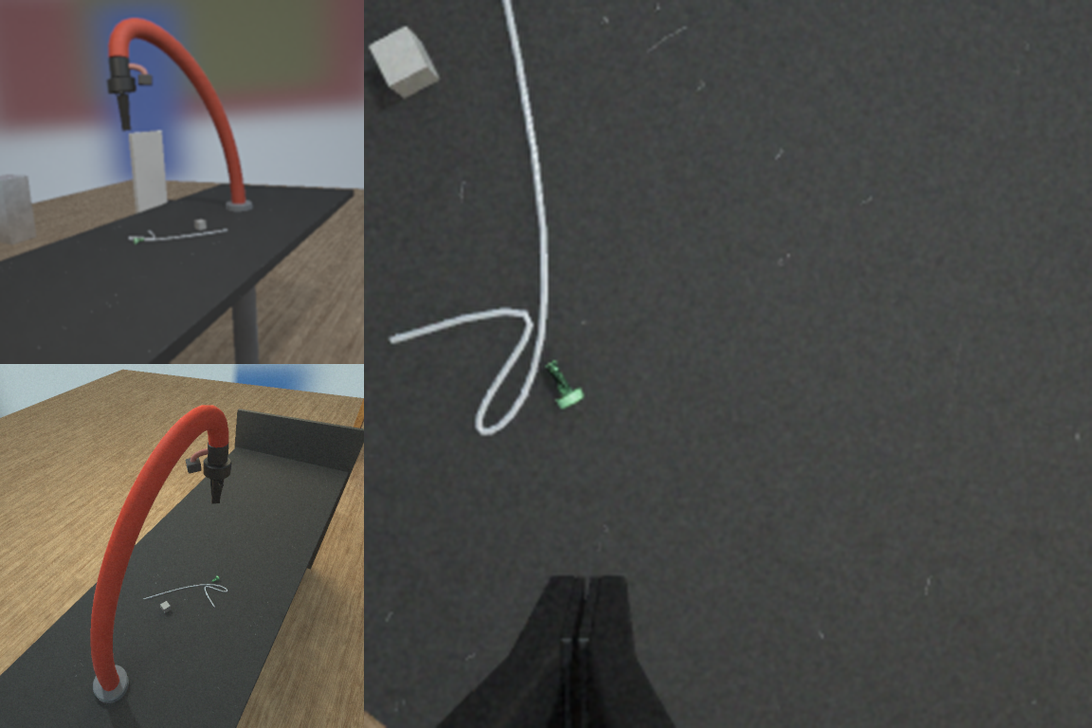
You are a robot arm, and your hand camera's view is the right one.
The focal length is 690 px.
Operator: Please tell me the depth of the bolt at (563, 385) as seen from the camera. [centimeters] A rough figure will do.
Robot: ~39 cm.
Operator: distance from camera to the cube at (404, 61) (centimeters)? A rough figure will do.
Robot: ~35 cm.
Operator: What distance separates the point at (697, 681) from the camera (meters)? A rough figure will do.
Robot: ~0.42 m.
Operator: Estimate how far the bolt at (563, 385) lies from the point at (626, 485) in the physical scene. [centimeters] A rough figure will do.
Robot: ~7 cm.
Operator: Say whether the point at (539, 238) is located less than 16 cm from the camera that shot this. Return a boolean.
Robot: False
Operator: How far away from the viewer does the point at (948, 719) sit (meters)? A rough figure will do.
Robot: ~0.44 m.
